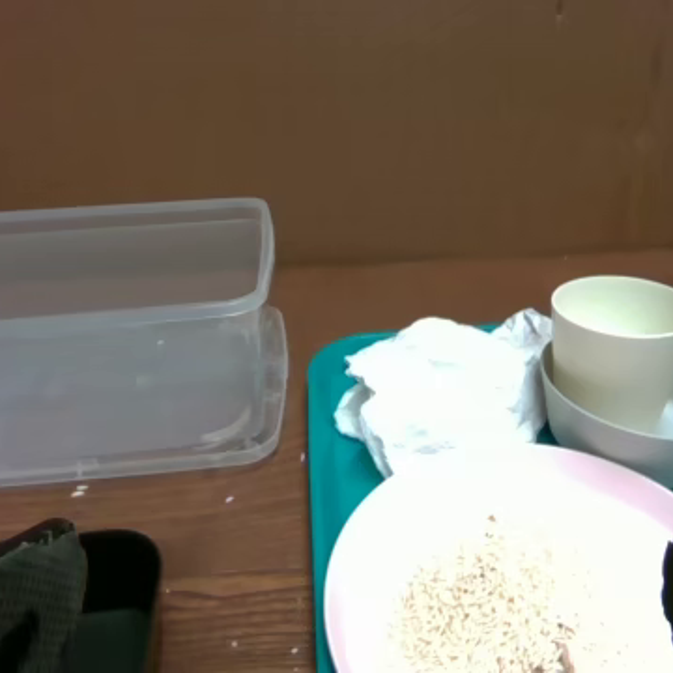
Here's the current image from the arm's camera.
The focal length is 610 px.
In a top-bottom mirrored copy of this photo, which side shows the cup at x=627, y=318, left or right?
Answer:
right
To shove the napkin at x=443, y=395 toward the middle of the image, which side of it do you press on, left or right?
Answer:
right
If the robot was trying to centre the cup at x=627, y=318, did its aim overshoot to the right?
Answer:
no
